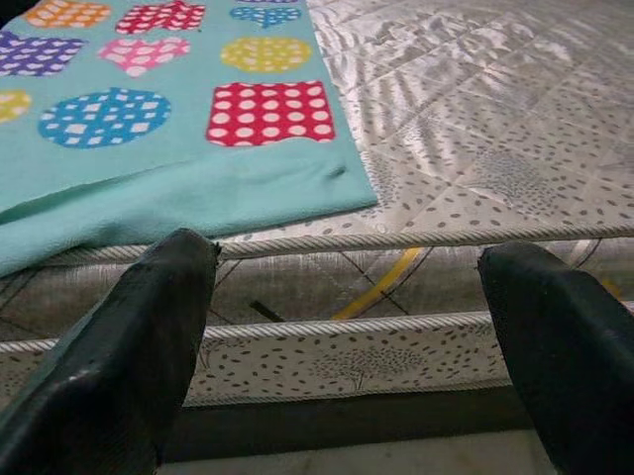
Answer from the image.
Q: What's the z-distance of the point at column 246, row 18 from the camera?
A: Approx. 69.5 cm.
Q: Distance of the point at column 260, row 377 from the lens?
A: Approx. 36.9 cm.
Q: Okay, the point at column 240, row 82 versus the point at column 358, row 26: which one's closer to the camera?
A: The point at column 240, row 82.
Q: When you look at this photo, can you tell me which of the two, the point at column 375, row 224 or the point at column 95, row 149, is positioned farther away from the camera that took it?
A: The point at column 95, row 149.
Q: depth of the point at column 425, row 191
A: Approx. 36.5 cm.
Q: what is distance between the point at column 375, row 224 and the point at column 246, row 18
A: Approx. 54.5 cm.
